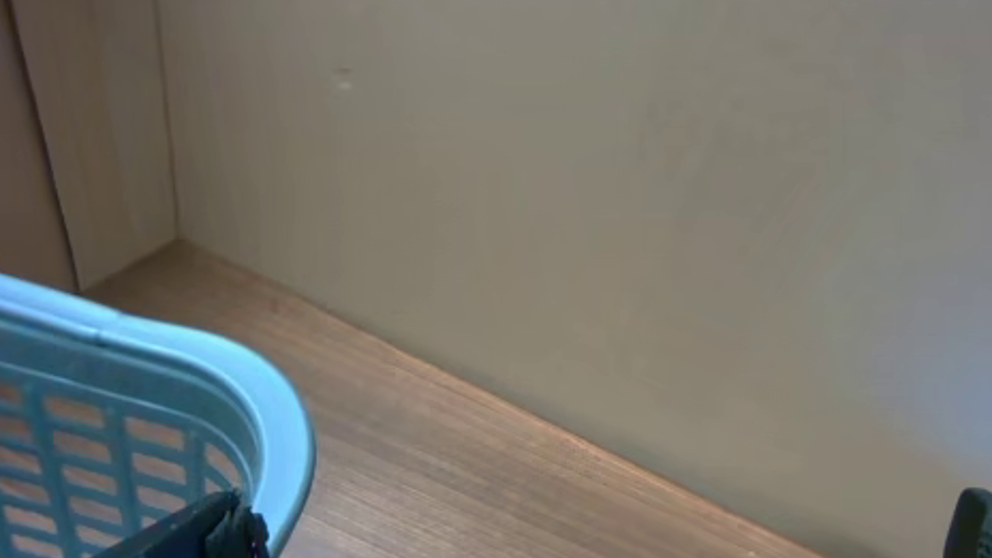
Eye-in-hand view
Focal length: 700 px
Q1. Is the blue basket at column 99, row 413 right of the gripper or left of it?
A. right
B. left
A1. B

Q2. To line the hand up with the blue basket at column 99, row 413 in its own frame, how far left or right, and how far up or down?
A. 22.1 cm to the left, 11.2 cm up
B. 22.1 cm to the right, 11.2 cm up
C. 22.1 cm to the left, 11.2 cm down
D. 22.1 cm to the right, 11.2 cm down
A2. C

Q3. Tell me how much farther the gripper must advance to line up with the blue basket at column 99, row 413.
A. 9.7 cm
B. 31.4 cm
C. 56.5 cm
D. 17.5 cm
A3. D

